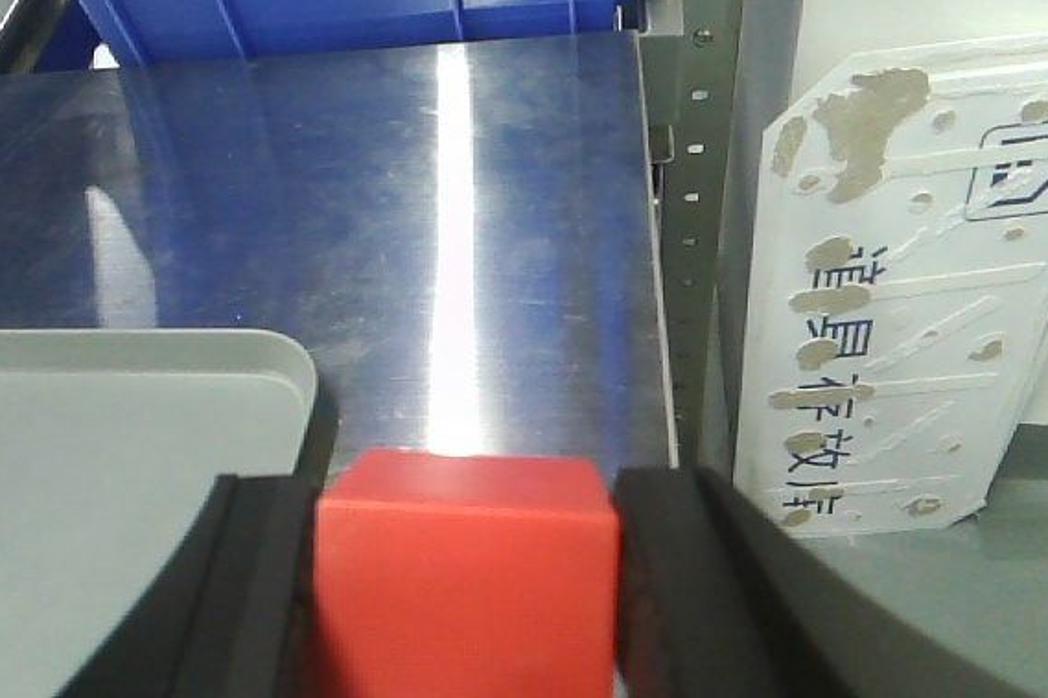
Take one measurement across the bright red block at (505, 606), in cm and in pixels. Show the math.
Actual size ≈ 3.1 cm
Edge pixels: (315, 603), (613, 609)
Size in pixels = √((613 − 315)² + (609 − 603)²) = 298 px
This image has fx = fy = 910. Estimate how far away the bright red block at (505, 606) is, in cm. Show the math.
Depth = focal length × actual size / size in pixels = 910 × 3.1 / 298 = 9.5 cm
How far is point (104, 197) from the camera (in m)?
0.46
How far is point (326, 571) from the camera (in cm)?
9.6
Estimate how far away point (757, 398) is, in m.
0.97
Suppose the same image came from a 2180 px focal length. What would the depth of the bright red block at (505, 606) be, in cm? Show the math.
Depth = focal length × actual size / size in pixels = 2180 × 3.1 / 298 = 22.7 cm
